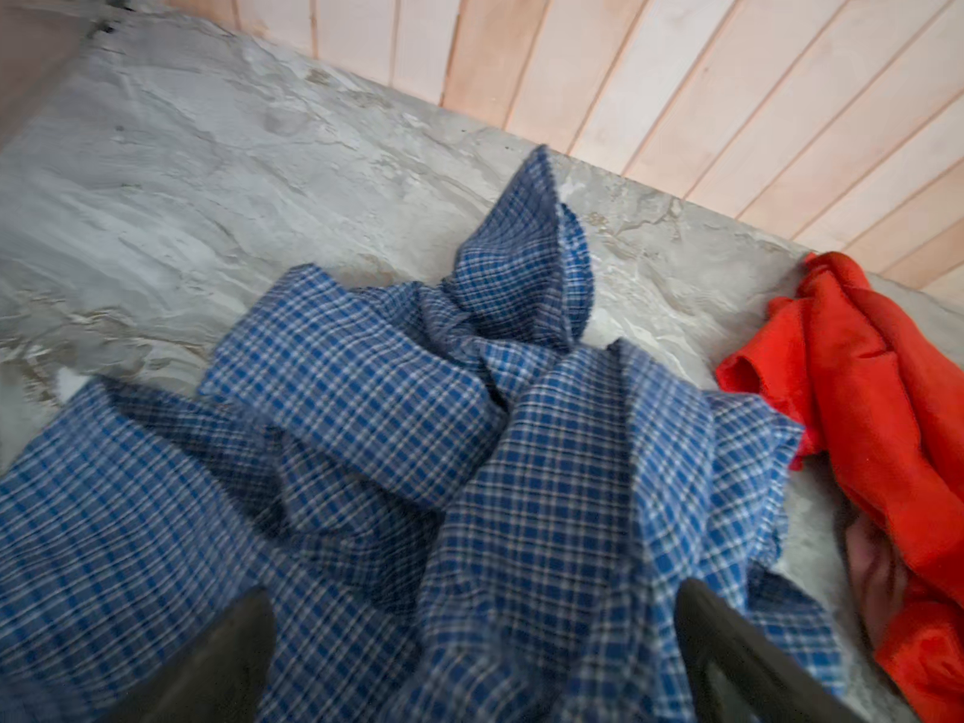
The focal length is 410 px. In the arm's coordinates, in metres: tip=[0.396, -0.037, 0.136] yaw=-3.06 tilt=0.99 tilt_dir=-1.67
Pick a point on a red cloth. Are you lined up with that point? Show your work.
Red cloth: at (944, 473)
Going straight down, the gripper lands at: (441, 606)
Gap right in the picture ≈ 0.321 m
Gap up in the picture ≈ 0.066 m
Picture right, in the arm's axes = (cos(yaw), sin(yaw)) = (cos(-3.06), sin(-3.06)) = (-0.997, -0.082)
Picture up, in the arm's axes = (-sin(yaw), cos(yaw)) = (0.082, -0.997)
Move = gap right × picture right + gap up × picture up = 0.321 × (-0.997, -0.082) + 0.066 × (0.082, -0.997) = (-0.315, -0.092) m
Goal = tip + move = (0.396, -0.037) + (-0.315, -0.092) = (0.081, -0.129) m
Length of the move = √((-0.315)² + (-0.092)²) = 0.328 m
Lined up (within 0.02 m)? 0.328 ≥ 0.02, so no
